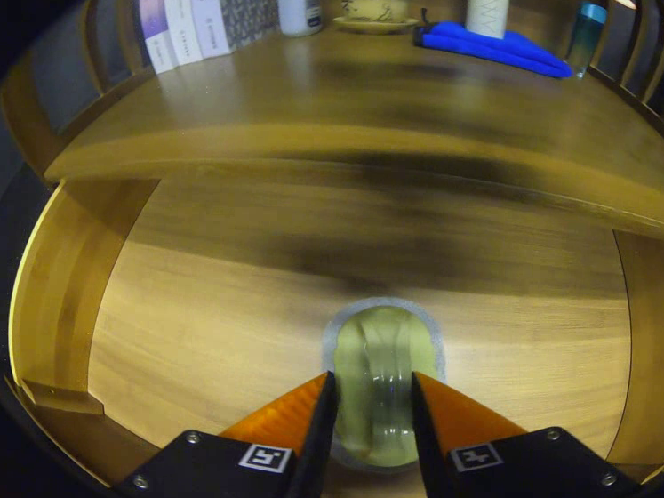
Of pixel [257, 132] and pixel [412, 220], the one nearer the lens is pixel [257, 132].
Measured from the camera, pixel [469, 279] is 19.0 centimetres away.
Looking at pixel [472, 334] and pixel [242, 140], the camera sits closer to pixel [242, 140].
